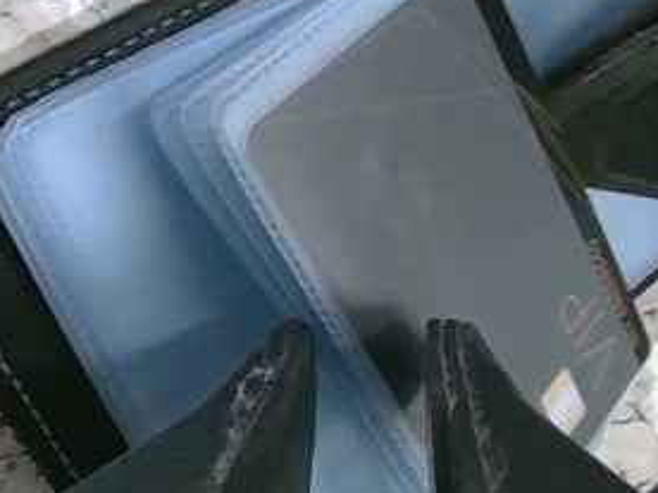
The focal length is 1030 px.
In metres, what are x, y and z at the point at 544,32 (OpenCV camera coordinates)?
(0.039, -0.039, 0.182)

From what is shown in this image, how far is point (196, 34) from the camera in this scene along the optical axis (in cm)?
14.6

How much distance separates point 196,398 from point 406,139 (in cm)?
5.0

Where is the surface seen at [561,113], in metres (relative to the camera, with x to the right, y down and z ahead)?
(0.039, -0.022, 0.170)

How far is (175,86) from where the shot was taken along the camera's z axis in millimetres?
144

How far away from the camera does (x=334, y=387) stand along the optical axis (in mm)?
165

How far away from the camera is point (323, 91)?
0.146 m

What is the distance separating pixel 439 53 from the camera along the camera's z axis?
15.8 centimetres

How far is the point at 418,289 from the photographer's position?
0.529 ft

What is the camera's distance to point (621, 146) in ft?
0.552

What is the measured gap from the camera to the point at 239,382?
11.6 cm

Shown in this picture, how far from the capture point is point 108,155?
141 millimetres

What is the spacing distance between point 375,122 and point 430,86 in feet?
0.039

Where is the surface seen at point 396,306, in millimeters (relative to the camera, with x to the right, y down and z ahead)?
(11, 9, 159)
